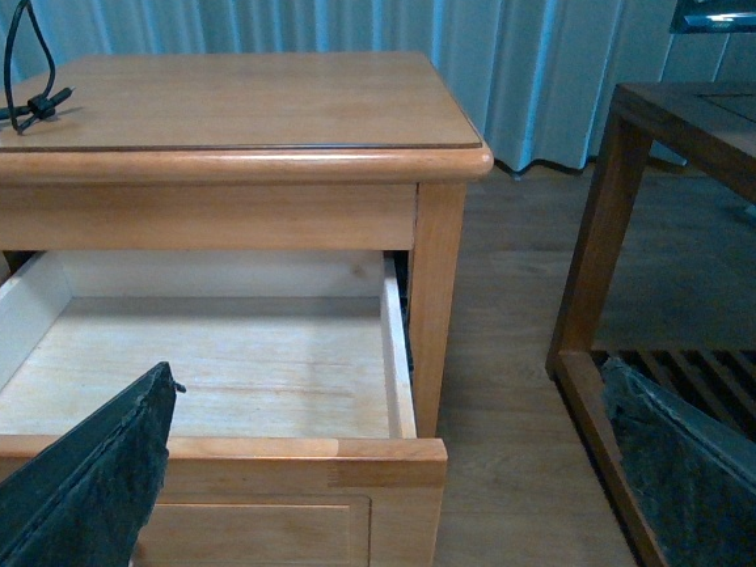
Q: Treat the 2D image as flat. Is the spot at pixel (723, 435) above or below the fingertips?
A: below
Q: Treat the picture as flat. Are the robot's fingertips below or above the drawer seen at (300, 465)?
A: above
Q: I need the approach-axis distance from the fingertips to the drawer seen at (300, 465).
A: 9.6 cm
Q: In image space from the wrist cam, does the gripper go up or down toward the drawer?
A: down
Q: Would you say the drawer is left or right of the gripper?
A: left
